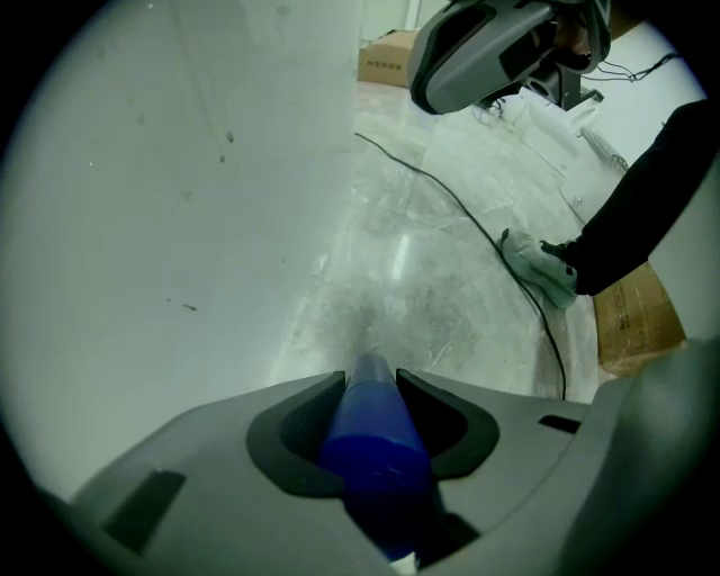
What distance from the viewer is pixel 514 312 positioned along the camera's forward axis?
304 millimetres

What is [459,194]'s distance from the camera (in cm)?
41.8

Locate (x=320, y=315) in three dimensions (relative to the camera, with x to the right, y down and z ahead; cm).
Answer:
(-7.3, 4.4, 27.0)

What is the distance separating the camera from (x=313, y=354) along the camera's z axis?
0.248 meters

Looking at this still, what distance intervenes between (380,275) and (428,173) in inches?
14.50

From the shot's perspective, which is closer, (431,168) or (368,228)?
(368,228)

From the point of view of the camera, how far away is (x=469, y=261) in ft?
1.095

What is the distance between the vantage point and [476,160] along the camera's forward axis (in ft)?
1.740

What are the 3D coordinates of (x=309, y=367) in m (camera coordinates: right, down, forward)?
(-0.084, 0.121, 0.241)

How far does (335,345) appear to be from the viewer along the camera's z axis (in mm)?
257

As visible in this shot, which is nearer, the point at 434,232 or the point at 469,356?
the point at 469,356

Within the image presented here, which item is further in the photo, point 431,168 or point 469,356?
point 431,168

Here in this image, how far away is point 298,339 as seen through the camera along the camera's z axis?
253 millimetres

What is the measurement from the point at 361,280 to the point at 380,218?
15.1 cm

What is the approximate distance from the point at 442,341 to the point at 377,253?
0.650ft

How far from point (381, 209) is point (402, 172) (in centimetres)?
17.5

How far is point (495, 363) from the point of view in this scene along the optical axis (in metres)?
0.264

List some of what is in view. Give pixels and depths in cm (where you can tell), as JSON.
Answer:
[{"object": "marble floor", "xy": [416, 282], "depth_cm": 30.5}, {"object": "blue bottle", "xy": [372, 434]}, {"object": "white bathtub", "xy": [169, 203]}]
